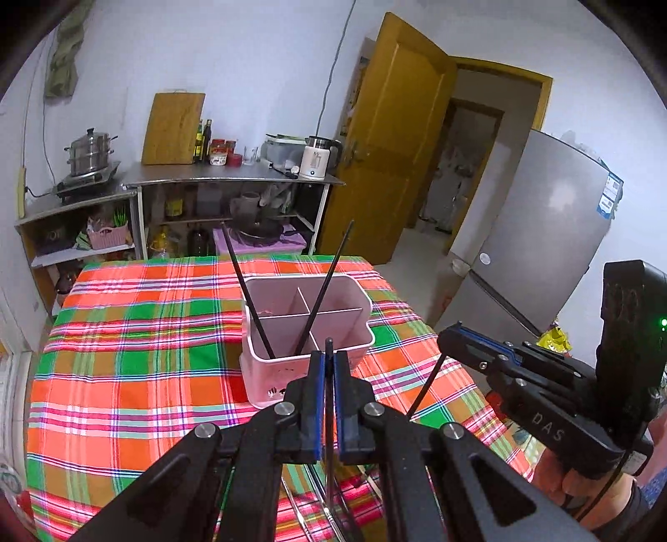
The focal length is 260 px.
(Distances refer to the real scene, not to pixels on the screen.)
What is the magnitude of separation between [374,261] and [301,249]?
898mm

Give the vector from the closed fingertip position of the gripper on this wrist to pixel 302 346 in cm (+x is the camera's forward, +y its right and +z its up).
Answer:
(17.6, -3.4, -3.2)

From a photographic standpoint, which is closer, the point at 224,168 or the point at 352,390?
the point at 352,390

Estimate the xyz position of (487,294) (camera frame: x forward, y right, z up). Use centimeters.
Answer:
(104.7, 73.5, -1.3)

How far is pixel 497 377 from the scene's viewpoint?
0.116m

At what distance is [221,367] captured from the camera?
33.0 cm

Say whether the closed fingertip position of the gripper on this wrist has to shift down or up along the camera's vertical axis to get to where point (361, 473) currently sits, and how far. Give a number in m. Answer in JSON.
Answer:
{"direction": "down", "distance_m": 0.193}

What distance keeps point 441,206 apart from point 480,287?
3.057 meters

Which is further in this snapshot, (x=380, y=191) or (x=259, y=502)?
(x=380, y=191)

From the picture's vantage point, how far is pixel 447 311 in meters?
1.268

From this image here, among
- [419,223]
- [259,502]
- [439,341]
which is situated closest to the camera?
[259,502]

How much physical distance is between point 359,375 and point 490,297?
958 mm

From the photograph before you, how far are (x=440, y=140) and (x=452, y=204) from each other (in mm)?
1200

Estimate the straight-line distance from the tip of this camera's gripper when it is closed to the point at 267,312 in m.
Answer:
0.210

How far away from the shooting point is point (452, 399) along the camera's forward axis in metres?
0.378

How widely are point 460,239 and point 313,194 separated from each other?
6.990 feet

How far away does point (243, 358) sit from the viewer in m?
0.340

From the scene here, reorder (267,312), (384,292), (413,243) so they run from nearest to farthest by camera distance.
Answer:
(267,312)
(384,292)
(413,243)

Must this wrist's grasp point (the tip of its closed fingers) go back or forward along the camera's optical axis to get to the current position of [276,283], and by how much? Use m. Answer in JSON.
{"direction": "forward", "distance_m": 0.177}

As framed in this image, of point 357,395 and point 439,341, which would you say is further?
point 439,341

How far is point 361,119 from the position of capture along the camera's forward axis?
1.301 metres

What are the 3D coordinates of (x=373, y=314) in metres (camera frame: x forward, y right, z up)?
(0.506, 0.085, -0.045)

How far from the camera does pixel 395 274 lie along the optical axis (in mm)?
2254

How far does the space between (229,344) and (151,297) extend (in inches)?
7.75

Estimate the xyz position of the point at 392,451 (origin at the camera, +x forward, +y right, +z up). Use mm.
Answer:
(61, 17, -45)

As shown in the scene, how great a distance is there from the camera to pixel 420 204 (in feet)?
10.849

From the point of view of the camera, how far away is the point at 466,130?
8.815ft
